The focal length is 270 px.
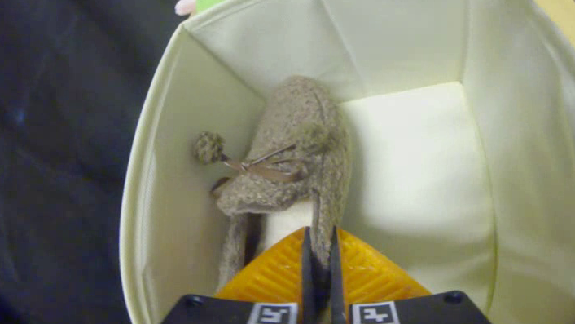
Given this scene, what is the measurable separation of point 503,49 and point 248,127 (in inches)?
7.88

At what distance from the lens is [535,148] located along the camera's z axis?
0.086 metres

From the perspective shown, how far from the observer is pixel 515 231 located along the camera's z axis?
115mm

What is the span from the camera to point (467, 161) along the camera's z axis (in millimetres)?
179

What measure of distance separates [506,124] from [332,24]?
0.136 m

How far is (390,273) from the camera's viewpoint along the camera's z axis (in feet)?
0.315

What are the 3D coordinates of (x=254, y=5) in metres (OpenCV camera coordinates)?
(-0.025, -0.113, 0.143)

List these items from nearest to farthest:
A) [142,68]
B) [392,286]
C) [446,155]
[392,286] → [446,155] → [142,68]

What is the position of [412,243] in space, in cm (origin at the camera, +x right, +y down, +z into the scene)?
(9.5, 7.7, 18.6)

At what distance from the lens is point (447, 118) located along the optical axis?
0.196 meters

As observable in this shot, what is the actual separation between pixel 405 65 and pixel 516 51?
113 mm

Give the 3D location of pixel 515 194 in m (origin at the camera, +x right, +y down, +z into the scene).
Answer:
(0.133, 0.028, 0.116)

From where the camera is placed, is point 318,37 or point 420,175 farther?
point 420,175

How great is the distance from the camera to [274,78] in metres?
0.220

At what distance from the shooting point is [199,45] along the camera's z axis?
176mm

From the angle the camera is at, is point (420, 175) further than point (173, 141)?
Yes

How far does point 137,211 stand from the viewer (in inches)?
4.95

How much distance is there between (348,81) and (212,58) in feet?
0.386

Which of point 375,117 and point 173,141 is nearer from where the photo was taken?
point 173,141

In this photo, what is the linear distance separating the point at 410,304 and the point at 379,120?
0.194 metres

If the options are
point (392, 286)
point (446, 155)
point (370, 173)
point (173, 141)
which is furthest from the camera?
point (370, 173)

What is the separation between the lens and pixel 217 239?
0.571 ft

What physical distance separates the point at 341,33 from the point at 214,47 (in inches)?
3.82
